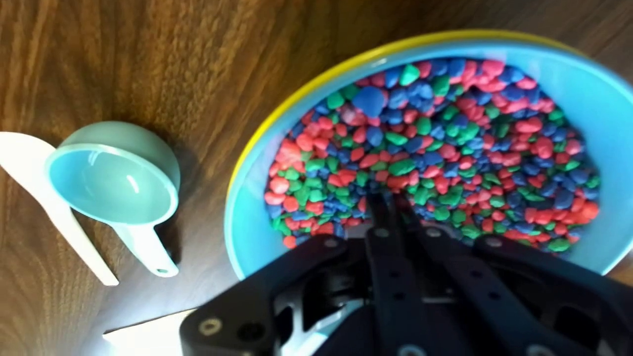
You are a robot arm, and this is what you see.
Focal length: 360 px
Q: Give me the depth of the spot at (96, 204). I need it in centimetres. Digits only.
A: 19.8
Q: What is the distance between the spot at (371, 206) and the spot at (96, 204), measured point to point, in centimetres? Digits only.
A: 15.1
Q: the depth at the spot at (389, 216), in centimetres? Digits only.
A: 14.4
